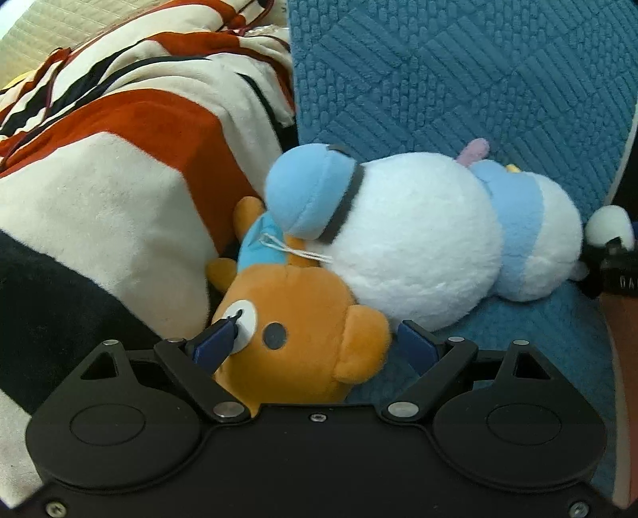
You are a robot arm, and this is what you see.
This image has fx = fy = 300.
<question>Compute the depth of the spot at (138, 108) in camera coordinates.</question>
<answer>Approx. 8.3 inches.</answer>
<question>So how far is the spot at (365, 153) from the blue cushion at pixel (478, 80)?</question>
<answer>Approx. 5.4 inches.</answer>
